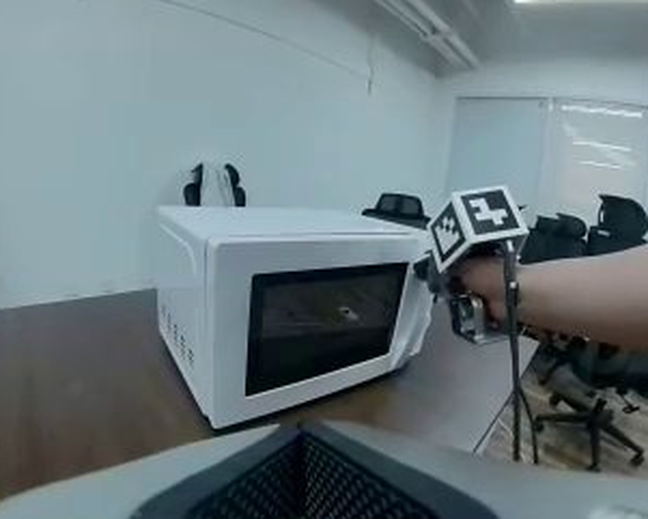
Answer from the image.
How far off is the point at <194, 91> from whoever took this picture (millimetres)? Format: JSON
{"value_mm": 1836}
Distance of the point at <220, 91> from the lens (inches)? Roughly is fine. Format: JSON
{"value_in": 77}
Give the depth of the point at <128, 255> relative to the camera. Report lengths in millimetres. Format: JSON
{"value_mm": 1801}
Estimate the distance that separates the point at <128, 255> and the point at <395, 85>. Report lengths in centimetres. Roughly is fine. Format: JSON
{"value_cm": 297}
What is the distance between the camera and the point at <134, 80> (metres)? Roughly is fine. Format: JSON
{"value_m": 1.57}
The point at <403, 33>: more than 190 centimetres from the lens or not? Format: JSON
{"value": true}
